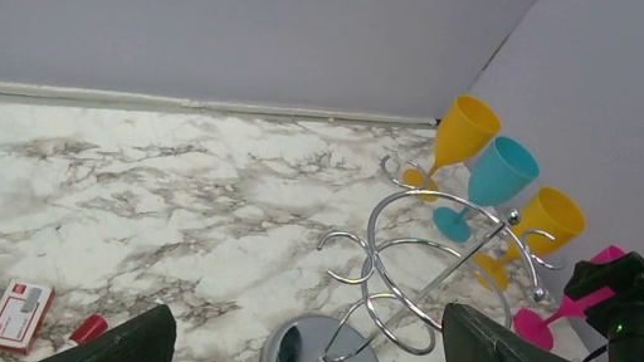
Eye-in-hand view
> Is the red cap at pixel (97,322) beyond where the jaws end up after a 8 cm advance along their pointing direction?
Yes.
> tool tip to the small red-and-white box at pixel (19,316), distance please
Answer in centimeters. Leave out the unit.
41
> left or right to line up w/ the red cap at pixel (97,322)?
left
